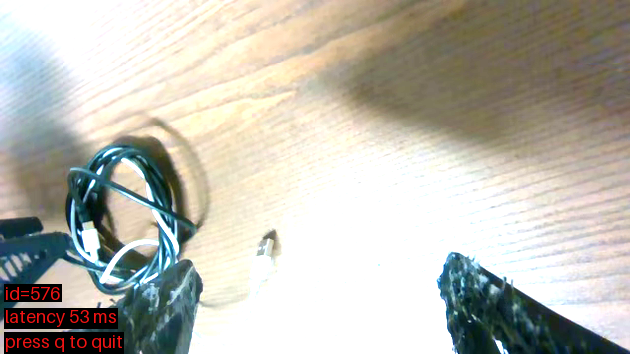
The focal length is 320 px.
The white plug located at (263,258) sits 131 millimetres from the gripper's fingertips.
